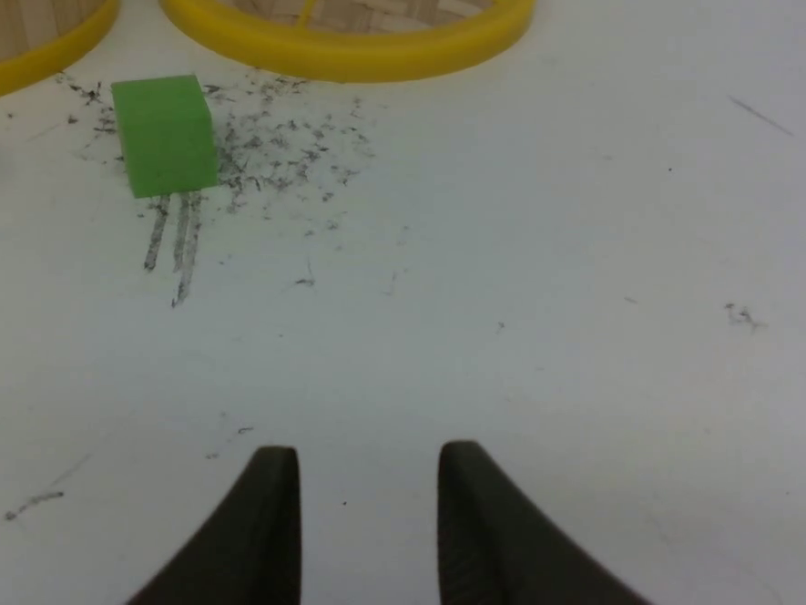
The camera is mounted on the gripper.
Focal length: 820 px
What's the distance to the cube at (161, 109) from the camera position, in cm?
About 33 cm
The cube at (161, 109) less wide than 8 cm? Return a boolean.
True
